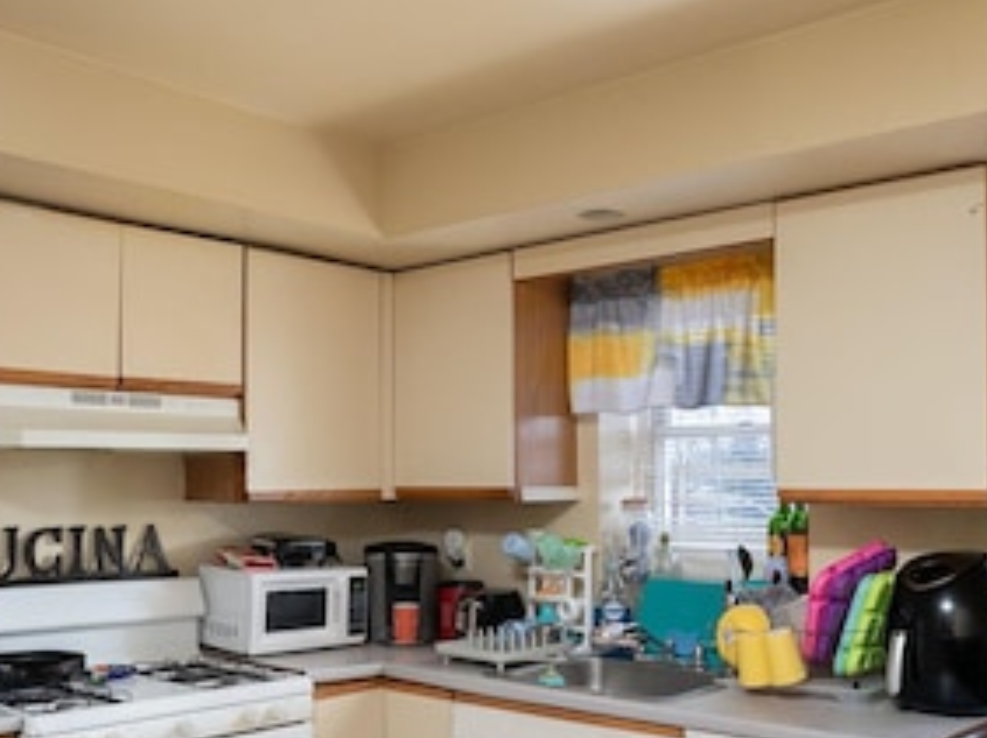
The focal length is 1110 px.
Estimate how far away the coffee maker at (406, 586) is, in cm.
337.9
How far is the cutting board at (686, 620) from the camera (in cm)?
309.0
